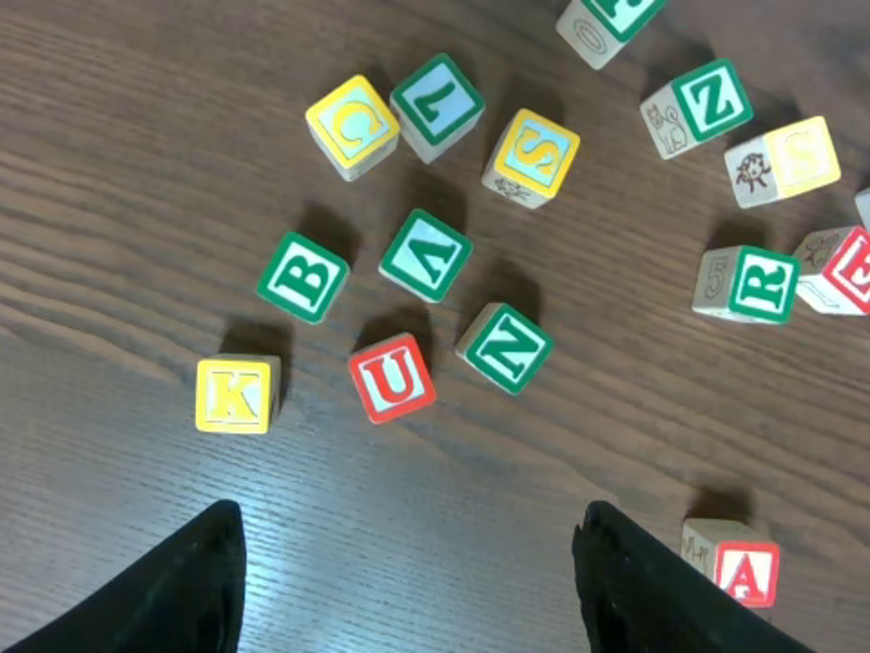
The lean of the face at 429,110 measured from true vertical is 90°.
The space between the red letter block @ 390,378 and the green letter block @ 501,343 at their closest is 15 mm.
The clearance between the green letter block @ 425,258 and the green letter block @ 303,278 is 12 mm.
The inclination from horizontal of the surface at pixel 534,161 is 0°.
